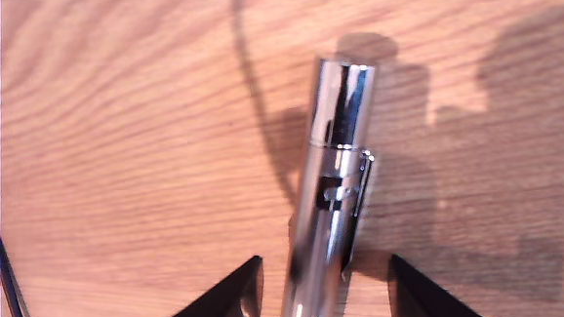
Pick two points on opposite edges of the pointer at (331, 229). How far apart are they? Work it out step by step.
Physical span ≈ 2.0 cm
Endpoints: (290, 223), (356, 234)
Span in pixels = sqrt((356 - 290)^2 + (234 - 223)^2) = 67 px
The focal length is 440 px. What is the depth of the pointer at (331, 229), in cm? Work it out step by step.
Depth = focal length * physical span / span in pixels = 440 * 2.0 / 67 = 13.1 cm
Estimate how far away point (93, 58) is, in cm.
15.7
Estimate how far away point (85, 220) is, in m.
0.18
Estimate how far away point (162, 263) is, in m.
0.17
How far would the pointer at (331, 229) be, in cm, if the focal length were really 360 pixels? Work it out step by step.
Depth = focal length * physical span / span in pixels = 360 * 2.0 / 67 = 10.7 cm
